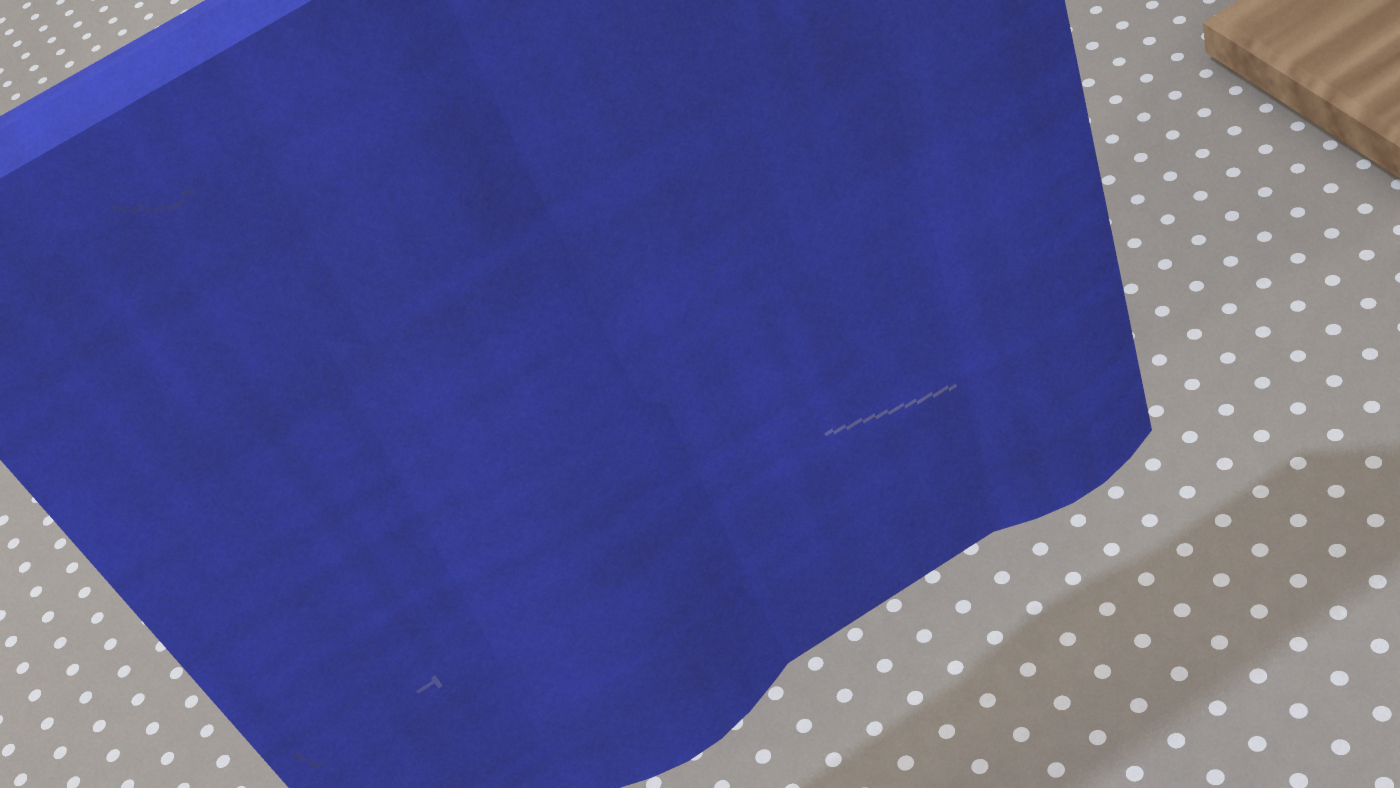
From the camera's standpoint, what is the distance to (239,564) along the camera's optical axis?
0.217 meters

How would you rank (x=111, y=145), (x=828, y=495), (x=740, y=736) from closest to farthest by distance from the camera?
1. (x=111, y=145)
2. (x=828, y=495)
3. (x=740, y=736)

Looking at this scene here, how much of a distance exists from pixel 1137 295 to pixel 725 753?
120 mm

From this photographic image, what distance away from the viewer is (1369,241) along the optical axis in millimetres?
342

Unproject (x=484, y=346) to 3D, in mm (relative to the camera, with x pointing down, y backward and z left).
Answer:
(-6, -214, 25)

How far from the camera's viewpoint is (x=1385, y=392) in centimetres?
31.9

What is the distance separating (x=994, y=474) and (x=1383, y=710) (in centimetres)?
7.2

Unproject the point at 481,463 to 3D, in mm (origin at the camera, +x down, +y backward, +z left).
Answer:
(9, -224, 27)

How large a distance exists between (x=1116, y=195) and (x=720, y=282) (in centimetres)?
16.4

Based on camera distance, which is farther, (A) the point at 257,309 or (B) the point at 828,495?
(B) the point at 828,495

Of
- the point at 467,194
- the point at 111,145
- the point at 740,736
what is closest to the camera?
the point at 111,145

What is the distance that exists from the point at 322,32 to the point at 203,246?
0.026 m

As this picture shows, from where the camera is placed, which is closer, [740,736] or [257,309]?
[257,309]

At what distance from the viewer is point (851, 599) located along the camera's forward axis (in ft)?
0.902

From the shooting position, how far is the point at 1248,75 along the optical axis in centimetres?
37.5

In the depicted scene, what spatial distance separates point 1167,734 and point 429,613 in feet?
0.405

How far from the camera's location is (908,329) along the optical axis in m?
0.248

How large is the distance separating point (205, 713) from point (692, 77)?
19.1cm

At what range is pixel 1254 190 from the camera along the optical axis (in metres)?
0.358

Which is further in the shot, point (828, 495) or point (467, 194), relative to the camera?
point (828, 495)

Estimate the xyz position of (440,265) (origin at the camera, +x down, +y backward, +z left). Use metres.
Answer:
(-0.015, -0.206, 0.029)

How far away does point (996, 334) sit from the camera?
0.255 metres

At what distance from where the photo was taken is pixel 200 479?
0.682ft
